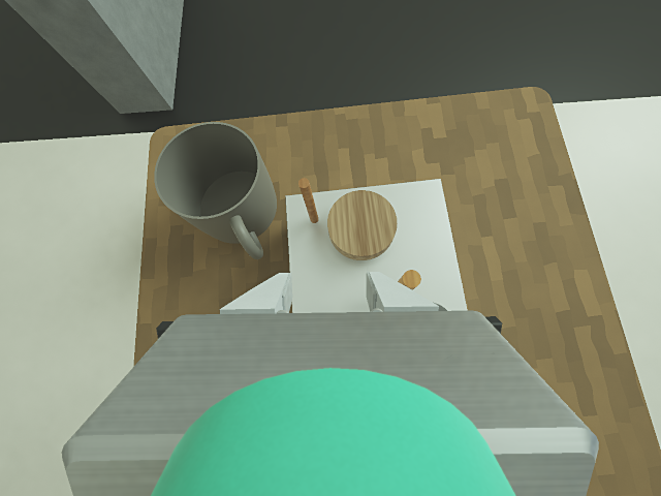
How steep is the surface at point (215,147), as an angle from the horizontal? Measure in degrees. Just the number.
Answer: 89
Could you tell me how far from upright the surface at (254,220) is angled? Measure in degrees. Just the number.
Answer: 2
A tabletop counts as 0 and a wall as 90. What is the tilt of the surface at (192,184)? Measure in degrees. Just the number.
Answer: 87
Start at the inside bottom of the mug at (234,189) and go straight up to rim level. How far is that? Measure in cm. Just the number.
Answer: 7.8
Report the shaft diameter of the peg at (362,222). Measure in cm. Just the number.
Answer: 5.3
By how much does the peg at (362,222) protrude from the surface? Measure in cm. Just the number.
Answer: 1.5
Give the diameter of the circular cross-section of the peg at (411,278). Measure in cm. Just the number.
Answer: 1.1
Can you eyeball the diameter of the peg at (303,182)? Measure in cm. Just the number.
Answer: 0.7
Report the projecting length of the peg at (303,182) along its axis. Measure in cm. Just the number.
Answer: 6.6
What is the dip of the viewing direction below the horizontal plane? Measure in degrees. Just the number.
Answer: 74
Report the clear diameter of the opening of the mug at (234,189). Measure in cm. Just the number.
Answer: 8.4
